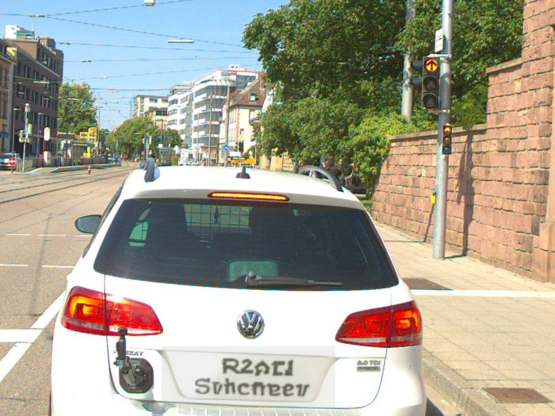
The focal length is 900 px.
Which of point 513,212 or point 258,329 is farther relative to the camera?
point 513,212

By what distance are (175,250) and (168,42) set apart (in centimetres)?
5491

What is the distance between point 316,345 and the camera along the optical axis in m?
3.60

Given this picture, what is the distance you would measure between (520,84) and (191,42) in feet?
151

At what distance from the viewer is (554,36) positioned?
1200cm

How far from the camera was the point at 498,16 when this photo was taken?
20.3 m

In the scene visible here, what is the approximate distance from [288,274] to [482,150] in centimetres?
1191

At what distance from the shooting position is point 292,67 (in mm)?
29423

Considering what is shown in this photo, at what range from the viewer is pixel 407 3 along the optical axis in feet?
80.1

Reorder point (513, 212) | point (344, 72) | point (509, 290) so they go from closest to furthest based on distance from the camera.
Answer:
point (509, 290), point (513, 212), point (344, 72)

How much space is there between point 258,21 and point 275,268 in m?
24.7

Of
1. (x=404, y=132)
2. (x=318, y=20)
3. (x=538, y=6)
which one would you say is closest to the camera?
(x=538, y=6)

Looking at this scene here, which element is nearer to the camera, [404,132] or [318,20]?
[404,132]

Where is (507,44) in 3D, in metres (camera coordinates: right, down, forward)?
(5.25, -3.58, 20.77)

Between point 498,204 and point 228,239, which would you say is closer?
point 228,239

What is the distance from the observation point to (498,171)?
1409 centimetres

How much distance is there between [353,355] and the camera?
3.69m

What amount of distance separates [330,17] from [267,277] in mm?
22303

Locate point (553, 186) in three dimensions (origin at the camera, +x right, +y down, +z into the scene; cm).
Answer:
(361, -28, 1206)

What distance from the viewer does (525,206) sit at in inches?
504

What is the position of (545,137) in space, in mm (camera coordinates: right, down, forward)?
(3531, -898, 12078)

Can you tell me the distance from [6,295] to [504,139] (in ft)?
25.8

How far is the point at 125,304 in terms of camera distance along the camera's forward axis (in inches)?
170
